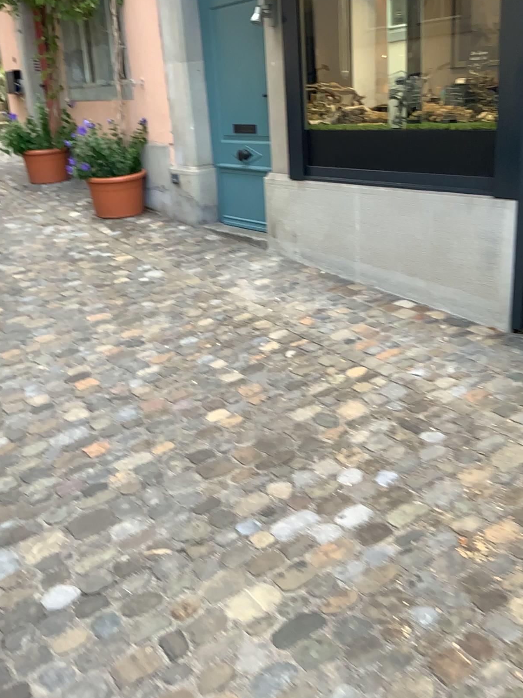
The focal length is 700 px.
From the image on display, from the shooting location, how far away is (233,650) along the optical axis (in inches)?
70.6

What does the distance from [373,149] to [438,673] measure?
3.01 m

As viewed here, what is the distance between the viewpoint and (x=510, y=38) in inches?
120

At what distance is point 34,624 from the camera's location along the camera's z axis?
6.27 ft

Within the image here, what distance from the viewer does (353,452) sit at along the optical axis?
8.50ft

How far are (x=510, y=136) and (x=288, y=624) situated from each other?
2.43 m

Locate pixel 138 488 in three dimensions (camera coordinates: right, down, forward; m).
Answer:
(-0.43, 0.48, 2.45)

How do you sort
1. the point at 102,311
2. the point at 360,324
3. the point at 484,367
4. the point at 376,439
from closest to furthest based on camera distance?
the point at 376,439
the point at 484,367
the point at 360,324
the point at 102,311

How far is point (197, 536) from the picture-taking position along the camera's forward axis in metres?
2.20

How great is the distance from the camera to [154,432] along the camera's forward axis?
2.78 meters

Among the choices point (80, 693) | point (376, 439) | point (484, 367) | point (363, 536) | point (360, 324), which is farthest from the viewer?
point (360, 324)

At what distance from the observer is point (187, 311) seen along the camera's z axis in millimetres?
3924

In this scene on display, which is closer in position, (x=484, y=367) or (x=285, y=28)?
(x=484, y=367)

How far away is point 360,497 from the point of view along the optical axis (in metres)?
2.34

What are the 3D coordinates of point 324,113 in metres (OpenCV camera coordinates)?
(0.40, -1.50, 4.38)

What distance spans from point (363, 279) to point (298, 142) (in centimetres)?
105

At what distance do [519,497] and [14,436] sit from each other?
1914 mm

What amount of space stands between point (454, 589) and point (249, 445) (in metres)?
0.97

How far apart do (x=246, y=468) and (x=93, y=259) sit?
9.37 feet

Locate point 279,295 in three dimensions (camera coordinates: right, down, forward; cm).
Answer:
(10, -31, 410)

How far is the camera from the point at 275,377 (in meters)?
3.15

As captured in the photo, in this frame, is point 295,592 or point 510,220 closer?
point 295,592
